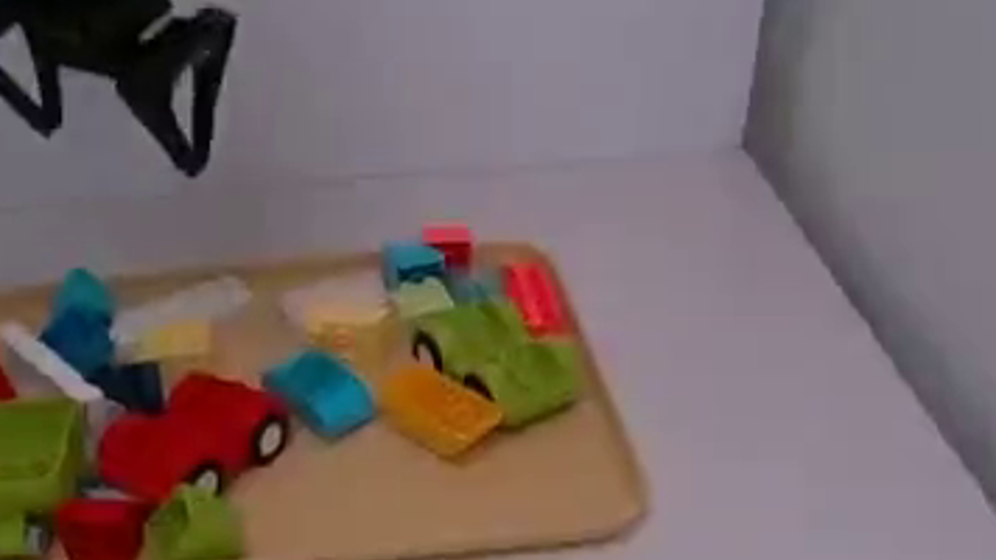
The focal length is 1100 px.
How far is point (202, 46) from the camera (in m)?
0.50
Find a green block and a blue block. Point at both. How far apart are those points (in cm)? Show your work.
Green block: pixel (197, 530), depth ≈ 50.3 cm
Blue block: pixel (309, 379), depth ≈ 59.4 cm
Difference in the image plane ≈ 8.5 cm
Depth difference = 59.4 − 50.3 = 9.1 cm
Distance = √(difference in the image plane² + depth difference²) = √(8.5² + 9.1²) = 12.5 cm
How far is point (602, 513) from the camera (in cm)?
53.7
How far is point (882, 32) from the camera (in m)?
0.66
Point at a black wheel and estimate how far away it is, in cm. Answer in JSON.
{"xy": [272, 435], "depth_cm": 56.9}
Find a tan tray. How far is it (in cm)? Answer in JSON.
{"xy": [365, 497], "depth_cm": 55.2}
